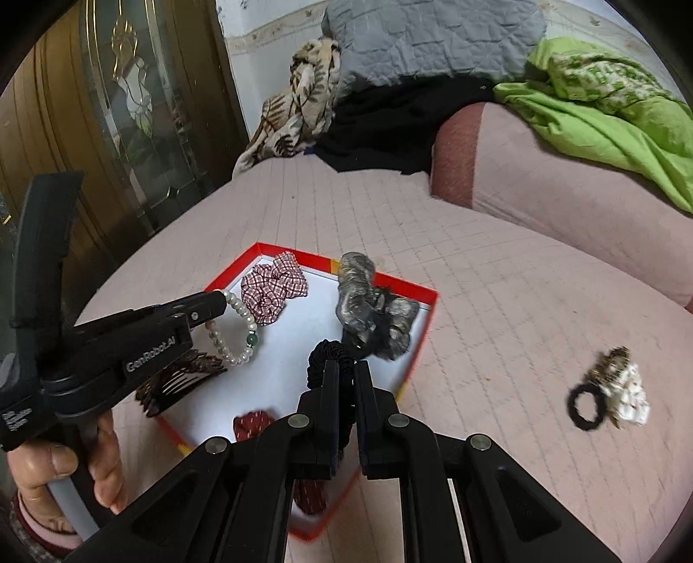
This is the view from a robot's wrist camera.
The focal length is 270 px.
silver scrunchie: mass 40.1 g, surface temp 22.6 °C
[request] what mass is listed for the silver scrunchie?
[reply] 40.1 g
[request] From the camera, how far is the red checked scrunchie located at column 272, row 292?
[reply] approximately 29.3 centimetres
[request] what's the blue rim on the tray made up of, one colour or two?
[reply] The rim isn't blue; it's red with yellow bits.
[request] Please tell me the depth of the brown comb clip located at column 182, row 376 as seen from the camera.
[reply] approximately 21.0 centimetres
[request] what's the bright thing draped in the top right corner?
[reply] A lime green cloth or blanket
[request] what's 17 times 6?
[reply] 102
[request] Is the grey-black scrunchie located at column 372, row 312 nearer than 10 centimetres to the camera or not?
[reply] no
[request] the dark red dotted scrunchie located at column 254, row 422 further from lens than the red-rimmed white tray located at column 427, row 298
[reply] no
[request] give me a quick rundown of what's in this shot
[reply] A hand-held black gripper is over a tray of hair accessories on a bed, with a few more lying on the quilted cover and some bedding piled at the back.
